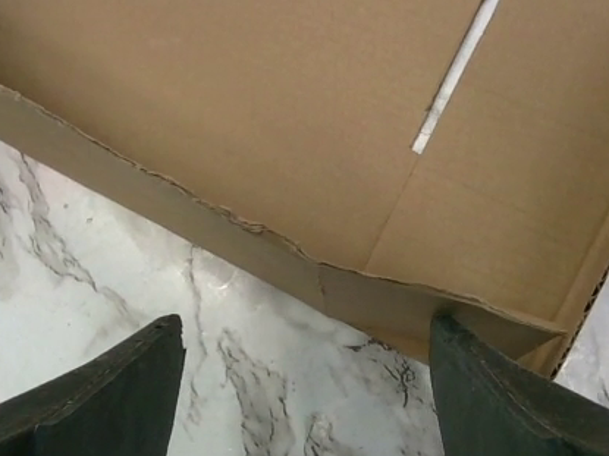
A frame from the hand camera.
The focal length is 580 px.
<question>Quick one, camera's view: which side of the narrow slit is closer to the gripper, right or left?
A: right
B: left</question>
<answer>B: left</answer>
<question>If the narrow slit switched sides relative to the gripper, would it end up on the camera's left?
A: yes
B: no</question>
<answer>A: yes</answer>
